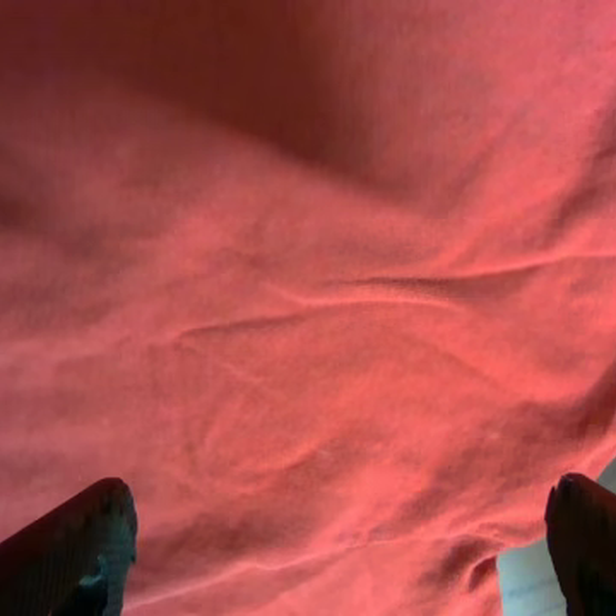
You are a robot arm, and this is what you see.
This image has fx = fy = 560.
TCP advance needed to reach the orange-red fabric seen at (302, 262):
73 millimeters
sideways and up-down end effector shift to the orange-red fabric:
left: 11 millimeters, then up: 16 millimeters
